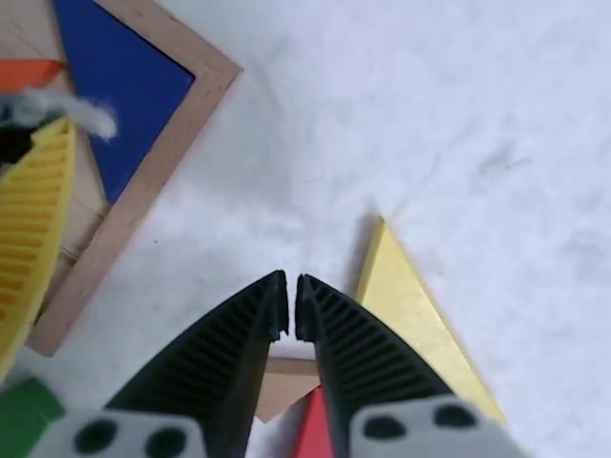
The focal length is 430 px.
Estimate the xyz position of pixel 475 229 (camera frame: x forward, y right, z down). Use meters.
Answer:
(0.144, 0.057, 0.000)

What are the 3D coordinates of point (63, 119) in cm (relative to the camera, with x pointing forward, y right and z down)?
(11.3, -6.2, -2.8)

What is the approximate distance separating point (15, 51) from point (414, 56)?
0.116m

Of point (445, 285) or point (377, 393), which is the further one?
point (445, 285)

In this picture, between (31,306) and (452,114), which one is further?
(452,114)

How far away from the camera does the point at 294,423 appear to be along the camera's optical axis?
16.9 centimetres

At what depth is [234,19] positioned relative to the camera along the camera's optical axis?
12.7 centimetres

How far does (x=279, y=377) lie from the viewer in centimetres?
15.4

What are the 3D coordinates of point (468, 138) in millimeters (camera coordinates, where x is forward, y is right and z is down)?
(135, 51, -29)

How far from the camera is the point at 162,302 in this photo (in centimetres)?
15.4

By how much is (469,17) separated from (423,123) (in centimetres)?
3.2

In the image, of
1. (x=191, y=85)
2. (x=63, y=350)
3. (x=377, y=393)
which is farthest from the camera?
(x=63, y=350)

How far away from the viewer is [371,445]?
0.218 ft

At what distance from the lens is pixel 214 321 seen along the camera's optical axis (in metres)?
0.104

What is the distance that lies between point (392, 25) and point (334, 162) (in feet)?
0.141

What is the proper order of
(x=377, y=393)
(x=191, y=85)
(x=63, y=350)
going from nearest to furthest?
(x=377, y=393)
(x=191, y=85)
(x=63, y=350)

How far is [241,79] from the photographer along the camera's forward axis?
0.131 metres

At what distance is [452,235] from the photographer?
0.475 ft

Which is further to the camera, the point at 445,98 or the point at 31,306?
the point at 445,98

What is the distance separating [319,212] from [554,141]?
78 millimetres

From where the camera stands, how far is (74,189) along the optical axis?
141mm

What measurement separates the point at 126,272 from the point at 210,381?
7.8 centimetres

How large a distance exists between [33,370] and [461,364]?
0.157m
